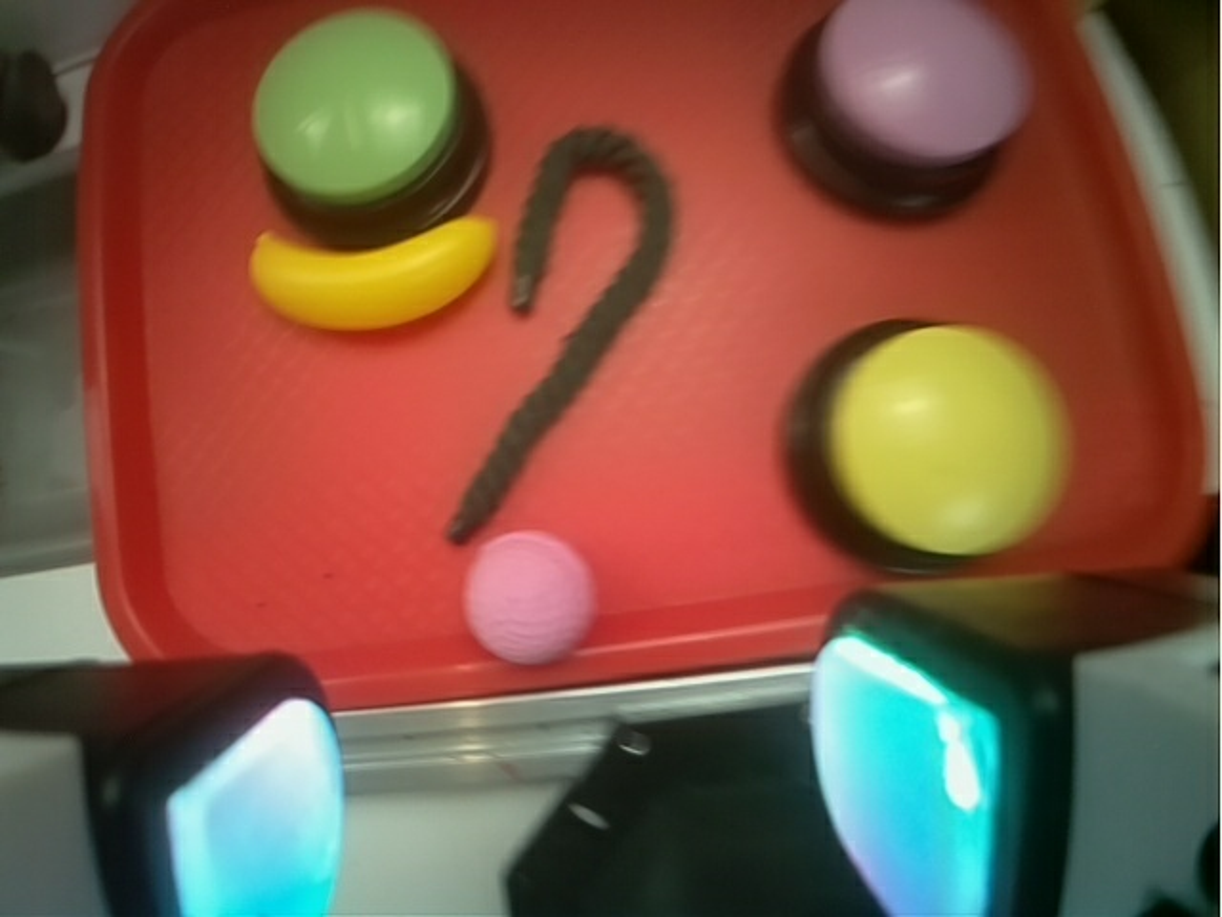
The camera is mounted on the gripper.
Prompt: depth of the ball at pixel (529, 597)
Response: The camera is 191 mm from the ball at pixel (529, 597).

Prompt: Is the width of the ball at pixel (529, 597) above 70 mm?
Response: No.

